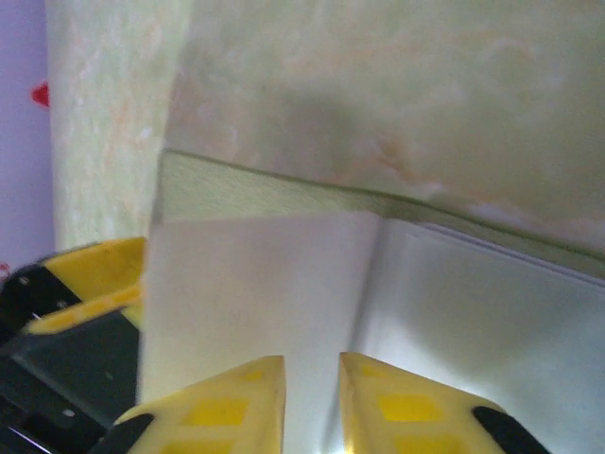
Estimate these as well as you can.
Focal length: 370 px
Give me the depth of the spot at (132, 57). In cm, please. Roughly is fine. It's roughly 26 cm from the lens.
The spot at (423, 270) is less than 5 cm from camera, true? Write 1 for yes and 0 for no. 0
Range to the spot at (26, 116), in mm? I'd say 509 mm.
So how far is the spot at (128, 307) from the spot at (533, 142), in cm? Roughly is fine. I get 14 cm.
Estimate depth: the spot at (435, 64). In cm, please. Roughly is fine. Roughly 11 cm from the viewpoint.
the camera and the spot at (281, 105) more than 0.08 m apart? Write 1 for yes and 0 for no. 1
